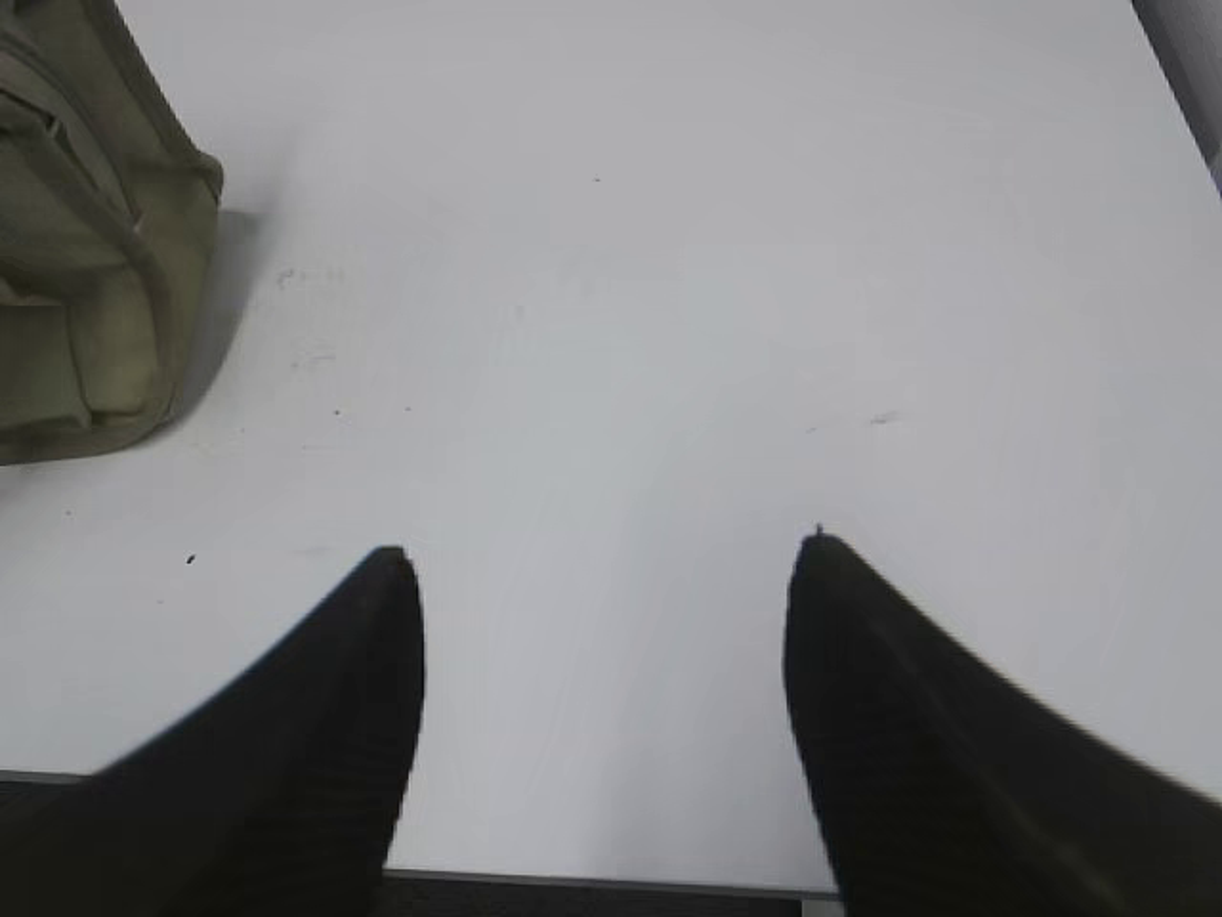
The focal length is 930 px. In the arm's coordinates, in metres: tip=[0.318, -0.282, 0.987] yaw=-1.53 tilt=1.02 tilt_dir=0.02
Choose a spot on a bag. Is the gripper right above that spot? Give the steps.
Bag: at (107, 190)
Spot straight below the gripper: (576, 878)
Offset right in the image: about -0.175 m
Offset up in the image: about 0.223 m
Image right, in the arm's axes = (cos(yaw), sin(yaw)) = (cos(-1.53), sin(-1.53)) = (0.041, -0.999)
Image up, in the arm's axes = (-sin(yaw), cos(yaw)) = (0.999, 0.041)
Move = offset right * image right + offset up * image up = -0.175 * (0.041, -0.999) + 0.223 * (0.999, 0.041) = (0.216, 0.184) m
New position = tip + move = (0.318, -0.282) + (0.216, 0.184) = (0.534, -0.098) m
Distance to move = sqrt(0.216^2 + 0.184^2) = 0.284 m
Lined up (within 0.02 m)? 0.284 >= 0.02, so no
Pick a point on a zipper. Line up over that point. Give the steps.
Zipper: at (73, 128)
Spot straight below the gripper: (576, 878)
Offset right in the image: about -0.177 m
Offset up in the image: about 0.225 m
Image right, in the arm's axes = (cos(yaw), sin(yaw)) = (cos(-1.53), sin(-1.53)) = (0.041, -0.999)
Image up, in the arm's axes = (-sin(yaw), cos(yaw)) = (0.999, 0.041)
Move = offset right * image right + offset up * image up = -0.177 * (0.041, -0.999) + 0.225 * (0.999, 0.041) = (0.218, 0.186) m
New position = tip + move = (0.318, -0.282) + (0.218, 0.186) = (0.536, -0.096) m
Distance to move = sqrt(0.218^2 + 0.186^2) = 0.287 m
Already lined up (within 0.02 m)? 0.287 >= 0.02, so no
